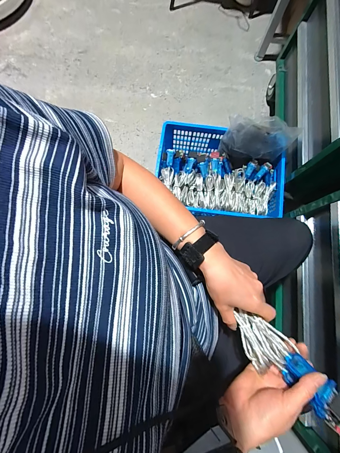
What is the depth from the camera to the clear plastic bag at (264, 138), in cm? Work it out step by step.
Edges: (220, 140), (294, 142)
Real span across the view: about 26.9 cm
Apparent span = sqrt((294 - 220)^2 + (142 - 140)^2) = 74 px
Focal length: about 230 px
Depth = focal length * real span / apparent span = 230 * 26.9 / 74 = 83.6 cm
